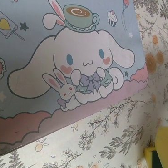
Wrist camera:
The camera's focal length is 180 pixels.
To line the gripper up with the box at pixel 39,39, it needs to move 2.4 cm left.
